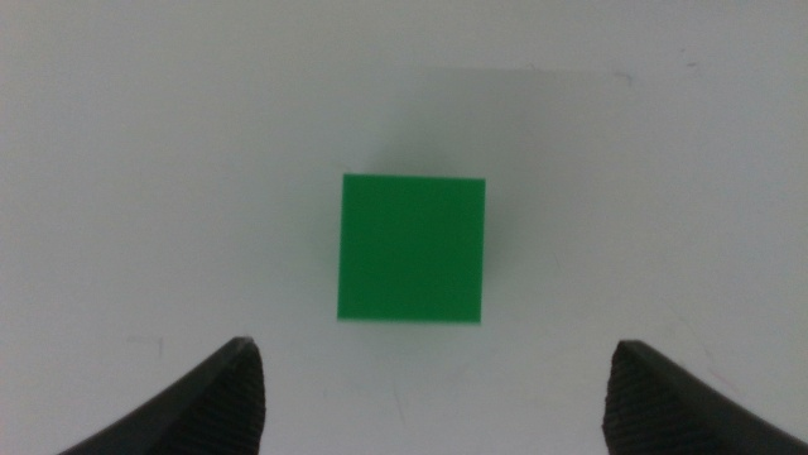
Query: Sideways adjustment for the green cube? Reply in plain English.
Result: Just about 0.004 m left.
